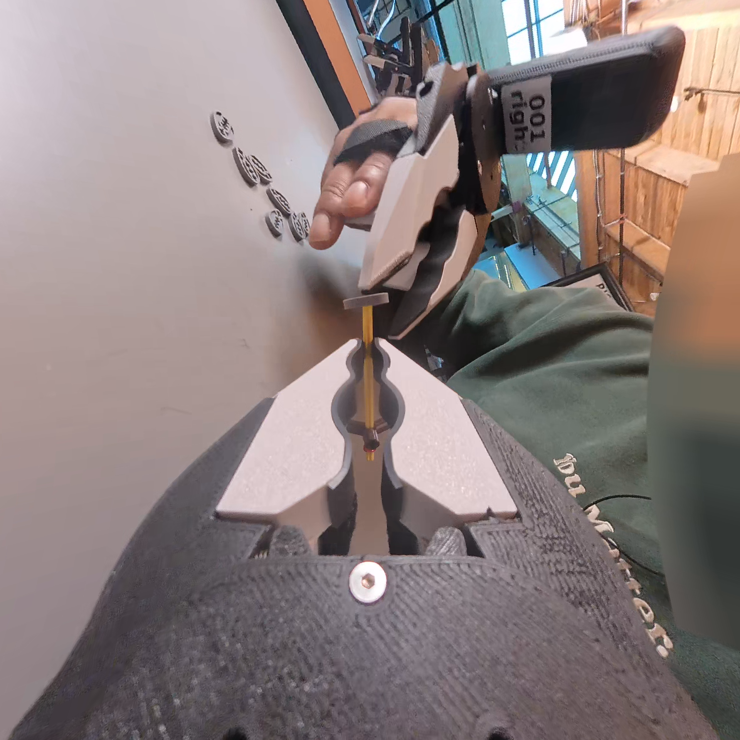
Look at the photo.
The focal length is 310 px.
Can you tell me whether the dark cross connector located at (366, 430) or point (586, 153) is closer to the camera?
dark cross connector located at (366, 430)

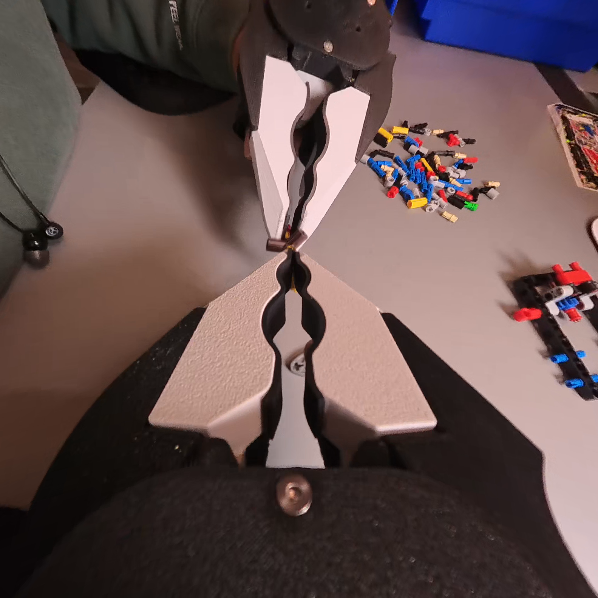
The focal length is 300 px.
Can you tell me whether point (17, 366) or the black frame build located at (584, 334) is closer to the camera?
point (17, 366)

